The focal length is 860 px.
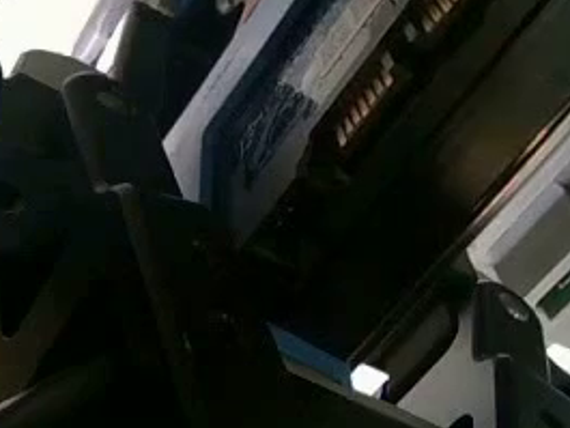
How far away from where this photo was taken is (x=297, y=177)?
0.373 feet

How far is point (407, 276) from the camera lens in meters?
0.115

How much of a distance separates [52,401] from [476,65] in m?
0.060

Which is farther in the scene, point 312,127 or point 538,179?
point 538,179

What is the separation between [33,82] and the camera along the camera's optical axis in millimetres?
122

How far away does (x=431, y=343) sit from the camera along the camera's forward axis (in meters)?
0.133

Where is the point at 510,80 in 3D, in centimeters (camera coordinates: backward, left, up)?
(-9.9, -2.6, 1.5)

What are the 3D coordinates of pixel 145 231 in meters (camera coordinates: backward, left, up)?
(-0.093, 0.015, -0.002)

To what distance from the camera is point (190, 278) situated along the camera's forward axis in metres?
0.089

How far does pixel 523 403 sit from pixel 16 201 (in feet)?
0.221

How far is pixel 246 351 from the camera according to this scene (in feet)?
0.274

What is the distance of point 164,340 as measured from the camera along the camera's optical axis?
0.079m

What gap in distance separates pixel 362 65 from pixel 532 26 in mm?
23

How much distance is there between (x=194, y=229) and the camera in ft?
0.320

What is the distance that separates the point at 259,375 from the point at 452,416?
0.132 feet

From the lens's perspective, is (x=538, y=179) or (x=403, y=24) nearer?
(x=403, y=24)

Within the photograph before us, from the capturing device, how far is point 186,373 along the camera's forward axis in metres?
0.077

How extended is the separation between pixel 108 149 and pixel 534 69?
0.053 m

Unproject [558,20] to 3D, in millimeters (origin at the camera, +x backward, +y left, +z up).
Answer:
(-93, -30, 21)
